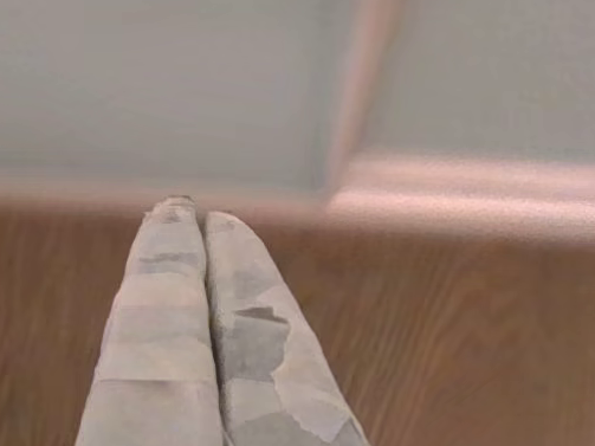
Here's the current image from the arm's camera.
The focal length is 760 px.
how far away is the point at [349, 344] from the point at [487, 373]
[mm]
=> Approximately 126 mm.
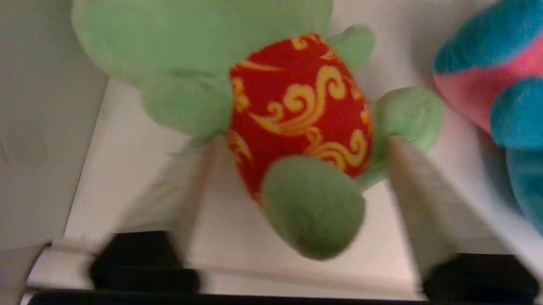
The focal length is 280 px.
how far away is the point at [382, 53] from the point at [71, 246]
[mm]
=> Approximately 249 mm.
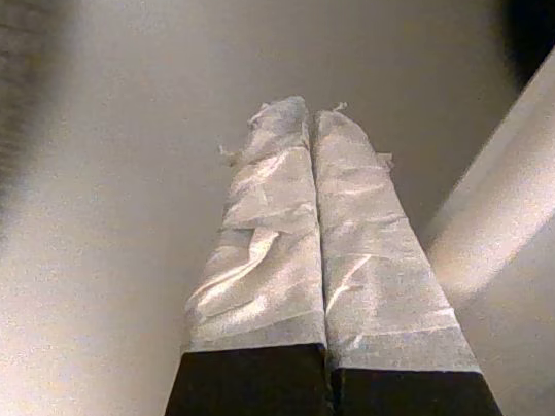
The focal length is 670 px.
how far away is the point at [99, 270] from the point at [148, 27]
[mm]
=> Approximately 274 mm.
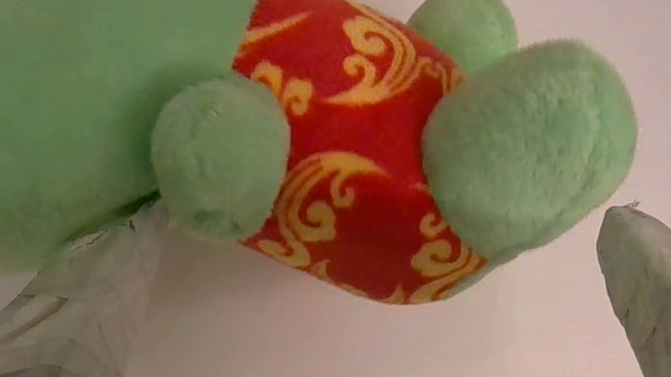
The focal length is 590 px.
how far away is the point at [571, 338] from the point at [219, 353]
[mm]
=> Approximately 135 mm.
